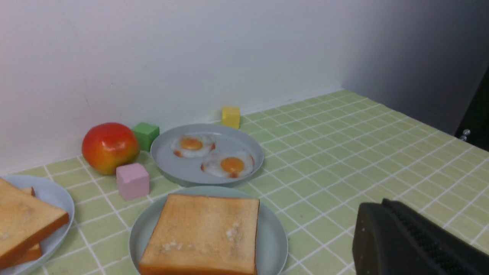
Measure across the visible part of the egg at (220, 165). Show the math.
Real span ≈ 9.0 cm
Endpoints: (200, 167), (254, 163)
Span in the image = √((254 - 200)² + (167 - 163)²) = 54 px
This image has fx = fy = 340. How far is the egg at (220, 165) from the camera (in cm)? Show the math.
Depth = focal length · real span / span in the image = 340 · 9.0 / 54 = 56.7 cm
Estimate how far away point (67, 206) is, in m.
0.436
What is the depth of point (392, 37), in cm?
103.7
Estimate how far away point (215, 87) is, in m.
0.683
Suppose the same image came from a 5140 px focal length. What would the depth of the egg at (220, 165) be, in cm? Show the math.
Depth = focal length · real span / span in the image = 5140 · 9.0 / 54 = 856.7 cm
